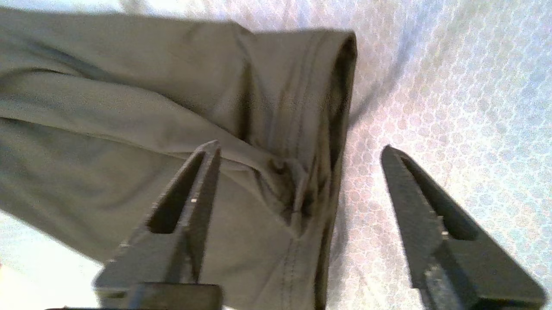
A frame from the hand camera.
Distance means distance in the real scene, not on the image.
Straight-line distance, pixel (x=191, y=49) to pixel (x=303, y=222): 14.3 cm.
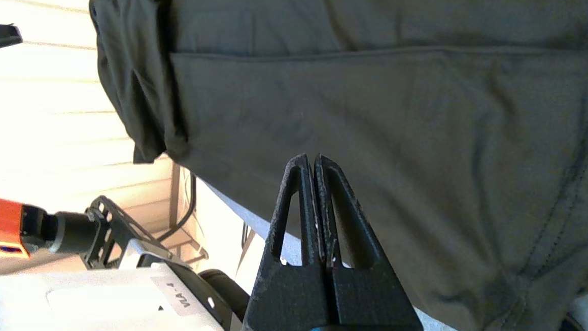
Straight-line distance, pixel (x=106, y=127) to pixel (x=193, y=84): 112.5 cm.
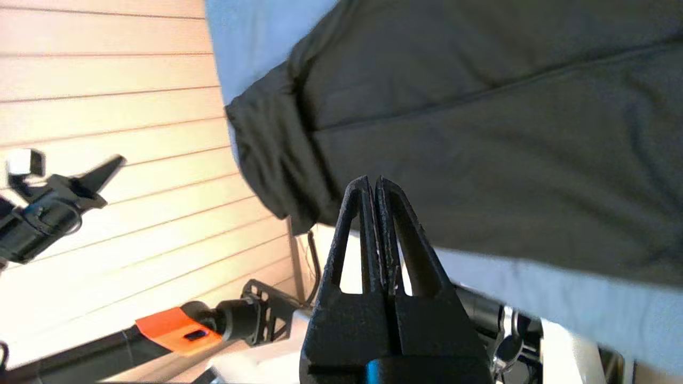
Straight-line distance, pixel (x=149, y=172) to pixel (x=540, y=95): 127.3 cm.
